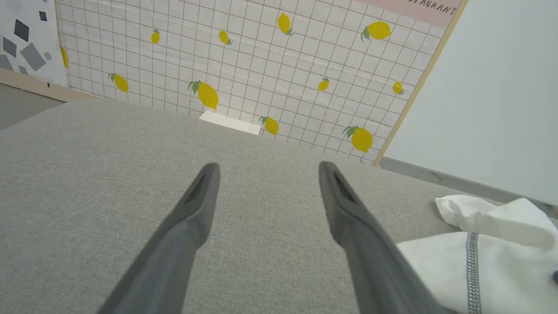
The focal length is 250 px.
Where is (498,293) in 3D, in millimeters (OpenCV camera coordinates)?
(165, 103, 192)

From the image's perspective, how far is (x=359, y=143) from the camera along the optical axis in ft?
3.153

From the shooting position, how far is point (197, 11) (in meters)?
0.759

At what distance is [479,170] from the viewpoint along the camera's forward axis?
1195mm

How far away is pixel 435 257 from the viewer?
23.3 cm

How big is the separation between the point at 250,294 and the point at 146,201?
136 mm

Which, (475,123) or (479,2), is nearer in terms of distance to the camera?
(479,2)

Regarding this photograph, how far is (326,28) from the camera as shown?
771 mm

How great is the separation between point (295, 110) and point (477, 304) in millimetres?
775

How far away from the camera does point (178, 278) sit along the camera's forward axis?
67 millimetres

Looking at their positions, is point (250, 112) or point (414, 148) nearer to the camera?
point (250, 112)

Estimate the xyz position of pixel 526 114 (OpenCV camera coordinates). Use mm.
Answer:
(1005, -171, 1046)

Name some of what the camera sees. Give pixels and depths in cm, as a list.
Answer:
- wood-framed lemon-print partition [250,59]: 82.8 cm

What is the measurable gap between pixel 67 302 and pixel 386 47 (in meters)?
0.907

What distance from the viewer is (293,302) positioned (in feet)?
0.651

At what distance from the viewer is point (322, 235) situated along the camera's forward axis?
0.264 meters

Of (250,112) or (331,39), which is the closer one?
(331,39)

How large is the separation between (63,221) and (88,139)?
14.2cm
